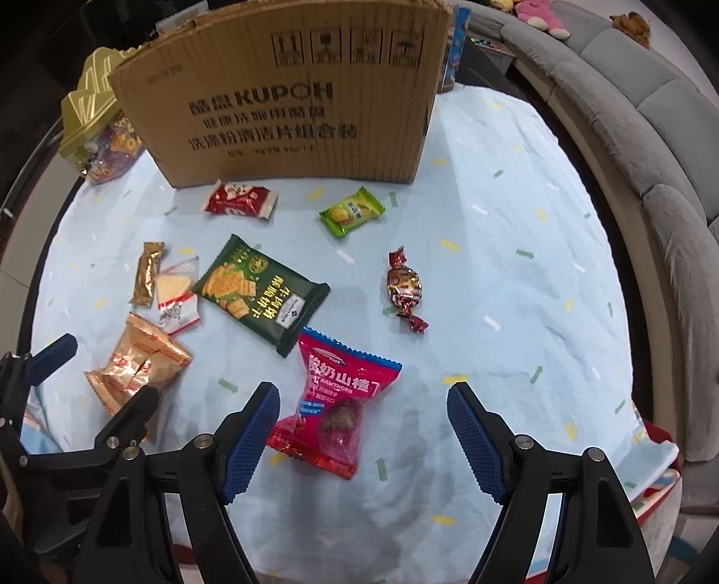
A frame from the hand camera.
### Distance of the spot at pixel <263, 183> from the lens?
Its depth is about 20.9cm.

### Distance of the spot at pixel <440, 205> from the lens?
Its depth is about 20.5cm.

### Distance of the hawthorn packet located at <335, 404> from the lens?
Its depth is about 13.3cm.

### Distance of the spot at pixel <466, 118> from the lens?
Its depth is about 25.2cm.

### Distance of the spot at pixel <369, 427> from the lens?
Its depth is about 15.3cm.

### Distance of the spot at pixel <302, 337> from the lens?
Its depth is about 14.4cm.

